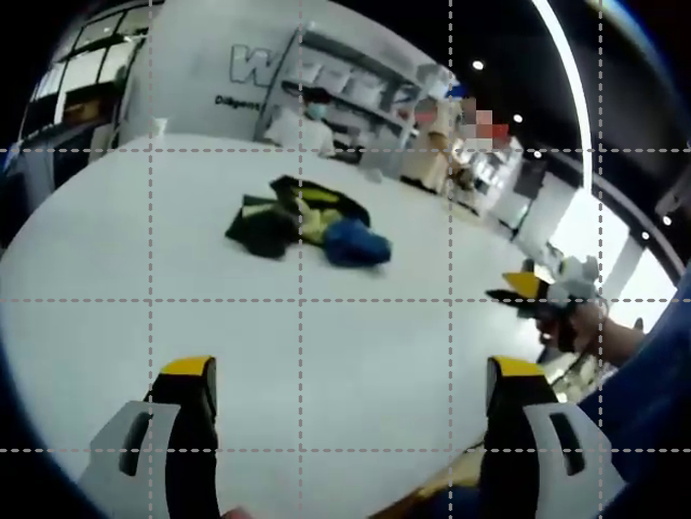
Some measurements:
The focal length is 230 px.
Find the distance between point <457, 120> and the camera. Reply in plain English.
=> Its depth is about 1.33 metres.
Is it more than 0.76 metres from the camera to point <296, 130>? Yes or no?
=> yes
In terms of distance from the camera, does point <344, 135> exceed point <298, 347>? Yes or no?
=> yes
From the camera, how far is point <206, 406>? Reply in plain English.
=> About 0.07 metres.
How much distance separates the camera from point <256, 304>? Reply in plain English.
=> It's about 0.22 metres away.
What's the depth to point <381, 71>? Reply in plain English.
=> It's 2.07 metres away.
